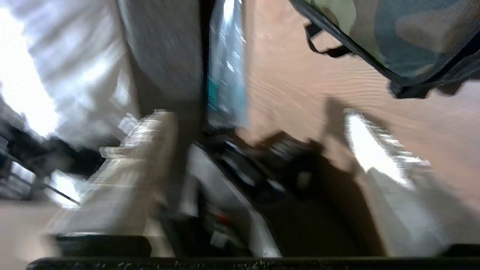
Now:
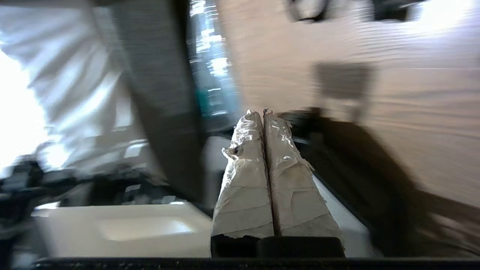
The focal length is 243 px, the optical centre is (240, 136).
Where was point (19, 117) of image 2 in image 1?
[15, 74]
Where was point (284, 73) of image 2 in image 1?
[294, 93]
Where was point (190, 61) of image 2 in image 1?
[208, 46]
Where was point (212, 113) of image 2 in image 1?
[217, 105]
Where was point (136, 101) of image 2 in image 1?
[138, 79]
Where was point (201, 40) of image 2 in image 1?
[223, 29]
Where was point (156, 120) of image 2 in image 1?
[156, 102]
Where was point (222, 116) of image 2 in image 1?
[224, 112]
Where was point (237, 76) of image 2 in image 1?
[249, 76]
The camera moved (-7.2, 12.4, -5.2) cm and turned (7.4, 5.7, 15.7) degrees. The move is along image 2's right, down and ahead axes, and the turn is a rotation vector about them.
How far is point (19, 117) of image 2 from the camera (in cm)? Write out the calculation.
In image 1: (15, 74)
Lens distortion: small
With the camera's turn undone = (15, 74) rotated by (-7.4, -5.7, -15.7) degrees = (-37, 174)
Disparity in y = 174 − 117 = 57 px
Pixels from centre = 174 − 136 = 38 px
Depth = (focal length × move down − pixels from centre × move ahead) ÷ disparity = (243 × 12.4 − 38 × (-5.2)) ÷ 57 = (3013.2 − (-197.6)) ÷ 57 = 3210.8 ÷ 57 = 56.3 cm
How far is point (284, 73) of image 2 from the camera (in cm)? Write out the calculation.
In image 1: (294, 93)
Lens distortion: small
With the camera's turn undone = (294, 93) rotated by (-7.4, -5.7, -15.7) degrees = (260, 116)
Disparity in y = 116 − 73 = 43 px
Pixels from centre = 116 − 136 = -20 px
Depth = (focal length × move down − pixels from centre × move ahead) ÷ disparity = (243 × 12.4 − (-20) × (-5.2)) ÷ 43 = (3013.2 − 104) ÷ 43 = 2909.2 ÷ 43 = 67.7 cm
